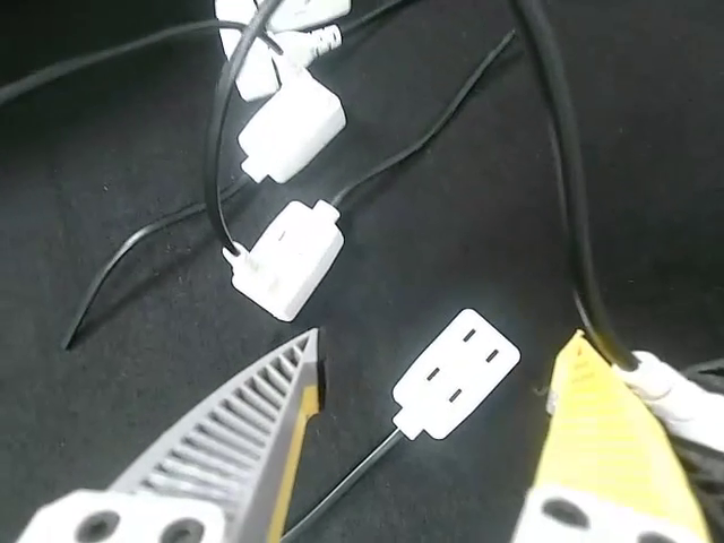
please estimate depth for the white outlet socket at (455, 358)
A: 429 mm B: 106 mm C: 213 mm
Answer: C
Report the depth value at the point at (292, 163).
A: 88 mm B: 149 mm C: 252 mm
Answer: C
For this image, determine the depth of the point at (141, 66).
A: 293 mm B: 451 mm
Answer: A
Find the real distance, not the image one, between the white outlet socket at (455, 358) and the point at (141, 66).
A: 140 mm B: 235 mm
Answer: B
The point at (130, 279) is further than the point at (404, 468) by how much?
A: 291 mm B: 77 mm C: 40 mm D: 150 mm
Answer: C
